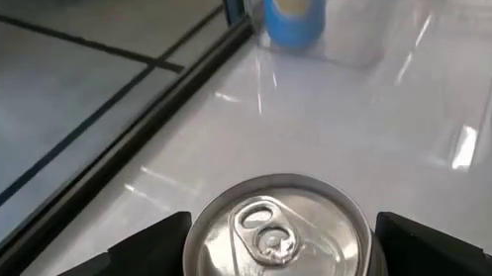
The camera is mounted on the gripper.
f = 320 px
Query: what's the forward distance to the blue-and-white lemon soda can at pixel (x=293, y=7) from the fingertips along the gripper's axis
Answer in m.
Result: Around 0.261 m forward.
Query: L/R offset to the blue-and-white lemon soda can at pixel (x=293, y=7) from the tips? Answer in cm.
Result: About 2.3 cm right, I think.
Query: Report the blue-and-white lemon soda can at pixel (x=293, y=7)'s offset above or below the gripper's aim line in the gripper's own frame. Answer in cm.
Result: Shift 10.2 cm up.
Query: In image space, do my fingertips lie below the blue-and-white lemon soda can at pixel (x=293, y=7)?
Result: Yes.
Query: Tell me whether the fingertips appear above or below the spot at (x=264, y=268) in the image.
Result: In the image, the fingertips are above the spot at (x=264, y=268).
